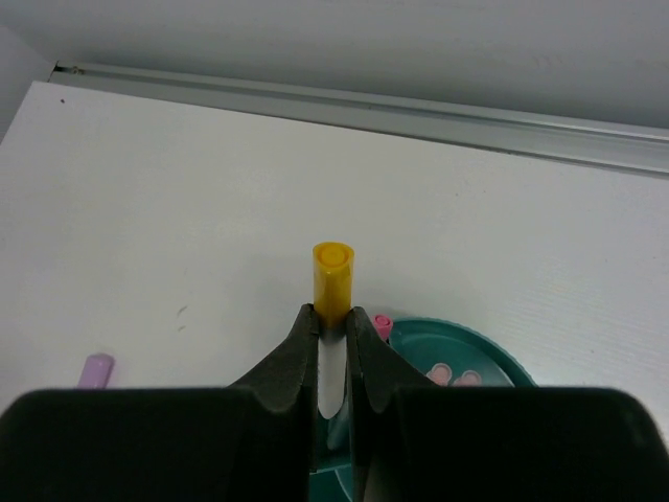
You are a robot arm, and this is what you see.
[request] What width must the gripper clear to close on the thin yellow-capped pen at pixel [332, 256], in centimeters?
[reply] 1.2 cm
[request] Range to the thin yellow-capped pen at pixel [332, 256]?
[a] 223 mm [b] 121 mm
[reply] b
